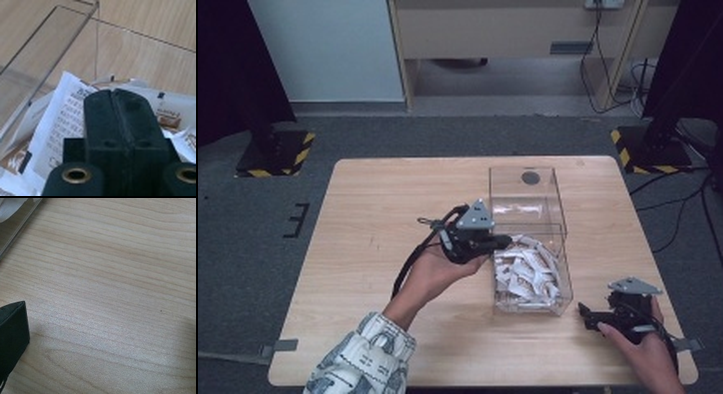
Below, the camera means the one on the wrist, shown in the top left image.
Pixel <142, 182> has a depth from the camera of 8.2 centimeters.
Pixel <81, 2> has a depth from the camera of 23.7 centimeters.
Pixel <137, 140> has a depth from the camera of 8.5 centimeters.
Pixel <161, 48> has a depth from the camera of 22.9 centimeters.
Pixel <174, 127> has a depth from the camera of 26.0 centimeters.
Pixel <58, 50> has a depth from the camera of 20.9 centimeters.
